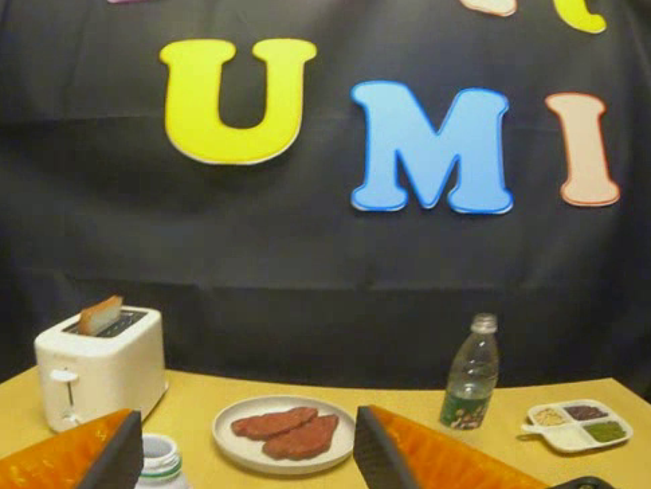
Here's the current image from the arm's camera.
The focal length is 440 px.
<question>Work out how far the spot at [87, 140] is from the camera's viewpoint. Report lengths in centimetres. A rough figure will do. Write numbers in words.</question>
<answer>Seventy-seven centimetres</answer>
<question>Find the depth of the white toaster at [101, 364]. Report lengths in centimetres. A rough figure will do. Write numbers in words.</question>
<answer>Forty-three centimetres</answer>
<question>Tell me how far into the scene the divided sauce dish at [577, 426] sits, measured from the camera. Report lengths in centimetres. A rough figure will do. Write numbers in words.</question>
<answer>Fifty-one centimetres</answer>
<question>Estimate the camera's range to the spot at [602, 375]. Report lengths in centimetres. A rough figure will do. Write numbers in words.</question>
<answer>Eighty-eight centimetres</answer>
